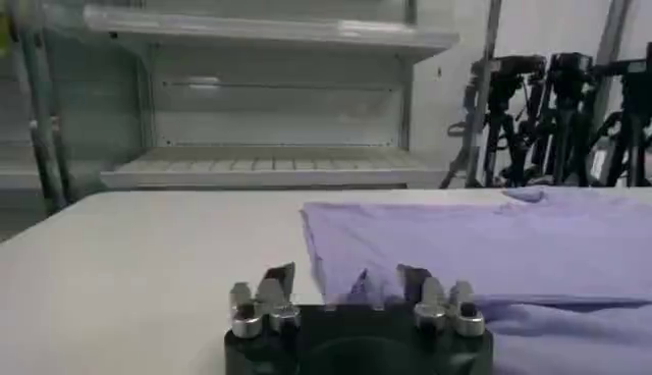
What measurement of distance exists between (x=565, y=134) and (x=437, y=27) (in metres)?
0.57

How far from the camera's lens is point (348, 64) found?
3.905ft

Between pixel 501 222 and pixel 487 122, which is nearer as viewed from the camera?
pixel 501 222

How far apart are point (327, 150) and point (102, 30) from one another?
70.5 cm

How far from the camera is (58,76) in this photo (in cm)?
69.9

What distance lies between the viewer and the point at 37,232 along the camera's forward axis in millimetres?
350

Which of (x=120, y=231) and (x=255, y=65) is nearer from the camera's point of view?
(x=120, y=231)

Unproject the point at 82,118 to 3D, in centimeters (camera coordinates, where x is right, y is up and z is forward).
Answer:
(-57.2, 17.1, 77.7)

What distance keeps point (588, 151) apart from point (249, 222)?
4.675ft

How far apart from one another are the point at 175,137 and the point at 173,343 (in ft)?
3.57

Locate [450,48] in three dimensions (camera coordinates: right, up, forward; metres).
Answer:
(0.334, 0.388, 0.904)

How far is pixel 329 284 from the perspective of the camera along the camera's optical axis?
271 mm

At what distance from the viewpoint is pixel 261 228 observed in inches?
14.90

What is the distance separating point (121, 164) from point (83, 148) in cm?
16.3

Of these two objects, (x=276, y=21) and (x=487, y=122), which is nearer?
(x=276, y=21)

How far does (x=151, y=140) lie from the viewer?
114.5 centimetres

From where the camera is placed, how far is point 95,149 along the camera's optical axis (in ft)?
2.73

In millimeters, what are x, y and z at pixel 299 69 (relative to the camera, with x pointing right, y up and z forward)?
(-98, 424, 1168)

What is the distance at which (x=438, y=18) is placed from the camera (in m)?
1.01

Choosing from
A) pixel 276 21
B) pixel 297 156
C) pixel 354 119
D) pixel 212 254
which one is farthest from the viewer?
pixel 354 119

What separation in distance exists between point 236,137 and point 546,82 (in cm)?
104.6

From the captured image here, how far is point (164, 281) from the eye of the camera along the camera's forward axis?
0.892 feet

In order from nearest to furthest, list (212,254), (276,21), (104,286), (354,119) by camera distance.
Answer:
(104,286), (212,254), (276,21), (354,119)
